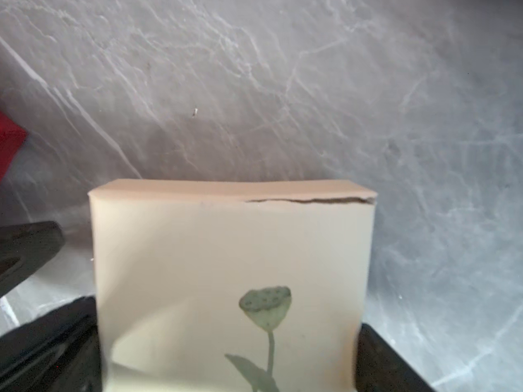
Q: If the image were flipped horizontally, which would be further left, the tear or the lid?
A: the tear
Q: Which is horizontally closer to the image's right edge, the lid or the tear?
A: the tear
